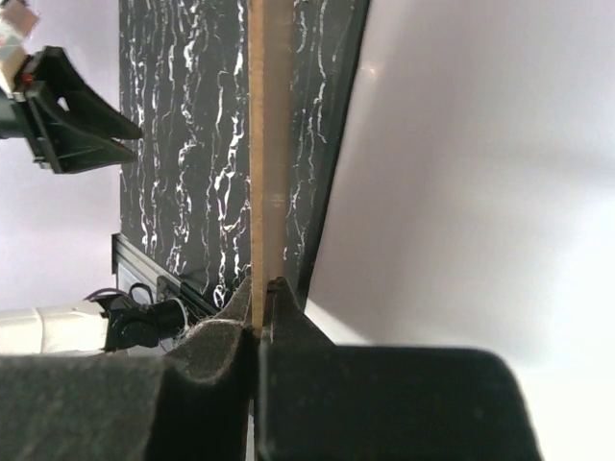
Judging from the image, how far is the white sheet near <504, 192> from pixel <96, 266>? Roughly is fine.
Answer: Around 83 cm.
Distance from pixel <503, 341> to pixel <228, 248>? Roughly is fine.
Answer: It comes to 37 cm.
How far from the camera would you say pixel <96, 266> is? Roughly is fine.
Answer: The camera is 87 cm from pixel <96, 266>.
Kindly provide the distance between pixel <489, 336> and pixel <386, 310>. Roughly is fine.
Answer: Around 10 cm.
Please determine how far apart pixel <112, 221> and pixel <477, 257> are. Roughly is fine.
Answer: That's roughly 76 cm.
